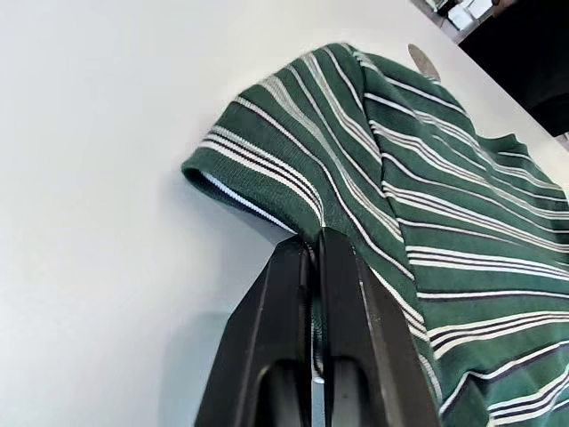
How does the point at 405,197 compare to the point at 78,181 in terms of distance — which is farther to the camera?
the point at 405,197

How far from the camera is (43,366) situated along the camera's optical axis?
0.068 meters

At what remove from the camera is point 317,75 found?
15.4cm

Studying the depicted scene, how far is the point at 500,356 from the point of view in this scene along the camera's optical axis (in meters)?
0.134

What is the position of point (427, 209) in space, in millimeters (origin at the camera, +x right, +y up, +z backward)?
(82, 11, -163)

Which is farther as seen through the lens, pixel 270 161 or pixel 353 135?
pixel 353 135

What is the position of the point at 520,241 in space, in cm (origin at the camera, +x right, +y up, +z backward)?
(18.4, -1.1, -21.5)

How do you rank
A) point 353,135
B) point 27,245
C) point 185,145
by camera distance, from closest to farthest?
point 27,245
point 185,145
point 353,135

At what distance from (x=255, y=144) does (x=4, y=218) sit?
0.248ft

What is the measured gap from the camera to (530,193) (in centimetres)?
28.6

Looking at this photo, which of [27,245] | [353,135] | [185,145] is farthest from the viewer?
[353,135]

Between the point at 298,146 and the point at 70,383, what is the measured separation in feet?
0.341

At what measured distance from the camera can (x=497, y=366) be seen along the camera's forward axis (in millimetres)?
129

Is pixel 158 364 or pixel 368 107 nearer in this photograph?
pixel 158 364

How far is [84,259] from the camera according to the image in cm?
8.0

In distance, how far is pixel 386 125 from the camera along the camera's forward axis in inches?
6.87

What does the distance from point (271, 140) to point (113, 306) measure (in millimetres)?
75

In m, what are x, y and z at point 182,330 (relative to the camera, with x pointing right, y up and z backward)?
(-0.035, -0.033, -0.086)

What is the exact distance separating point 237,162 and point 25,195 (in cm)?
6.2

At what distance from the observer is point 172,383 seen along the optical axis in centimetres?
8.0

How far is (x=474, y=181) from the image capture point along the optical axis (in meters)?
0.213

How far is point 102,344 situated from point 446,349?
13.5 cm

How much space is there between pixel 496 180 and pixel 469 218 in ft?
0.332
